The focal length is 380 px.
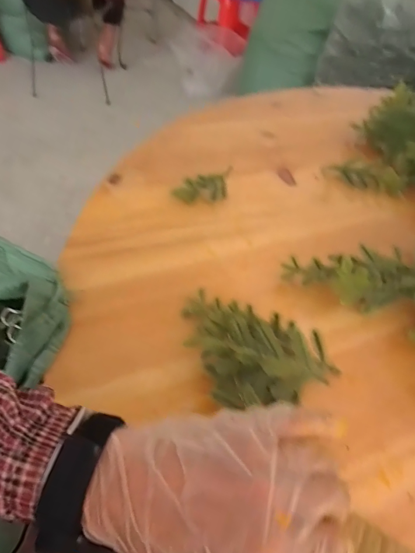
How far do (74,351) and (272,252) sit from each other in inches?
10.38

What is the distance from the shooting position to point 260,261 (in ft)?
1.574

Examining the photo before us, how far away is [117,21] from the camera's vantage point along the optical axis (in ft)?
7.416

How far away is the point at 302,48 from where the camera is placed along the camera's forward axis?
214.5 centimetres

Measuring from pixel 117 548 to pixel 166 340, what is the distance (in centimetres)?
20.6

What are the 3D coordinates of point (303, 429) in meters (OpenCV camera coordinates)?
(0.053, 0.084, 0.209)

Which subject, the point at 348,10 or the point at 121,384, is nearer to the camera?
the point at 121,384

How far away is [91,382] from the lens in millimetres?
352

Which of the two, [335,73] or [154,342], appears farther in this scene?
[335,73]

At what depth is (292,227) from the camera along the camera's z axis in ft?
1.691

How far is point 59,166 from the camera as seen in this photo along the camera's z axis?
1.768 meters

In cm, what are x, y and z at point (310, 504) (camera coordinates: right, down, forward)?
(5.1, 11.2, 18.6)

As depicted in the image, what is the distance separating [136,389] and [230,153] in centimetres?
40.9

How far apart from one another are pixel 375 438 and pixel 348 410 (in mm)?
31

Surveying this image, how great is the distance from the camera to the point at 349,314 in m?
0.430

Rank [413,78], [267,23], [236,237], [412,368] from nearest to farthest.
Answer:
[412,368] < [236,237] < [413,78] < [267,23]

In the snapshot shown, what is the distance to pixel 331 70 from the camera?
155.3cm

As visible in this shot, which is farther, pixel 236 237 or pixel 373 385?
pixel 236 237

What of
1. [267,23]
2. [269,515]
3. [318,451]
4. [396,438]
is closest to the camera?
[269,515]

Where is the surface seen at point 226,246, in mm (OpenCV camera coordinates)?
(24, -39, 496)

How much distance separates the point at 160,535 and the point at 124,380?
7.25 inches

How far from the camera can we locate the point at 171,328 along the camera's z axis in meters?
0.396

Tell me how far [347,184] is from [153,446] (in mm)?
526
